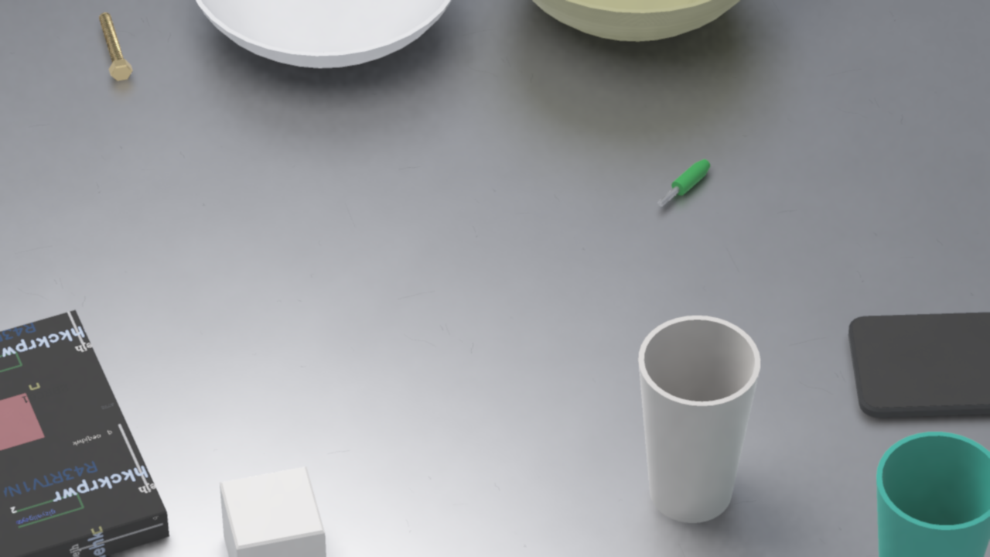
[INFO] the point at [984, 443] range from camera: 2.11 m.
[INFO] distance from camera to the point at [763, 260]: 2.21 m.
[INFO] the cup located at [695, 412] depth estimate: 1.98 m.
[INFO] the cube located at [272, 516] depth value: 2.00 m.
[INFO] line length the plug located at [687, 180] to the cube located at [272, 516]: 0.39 m.
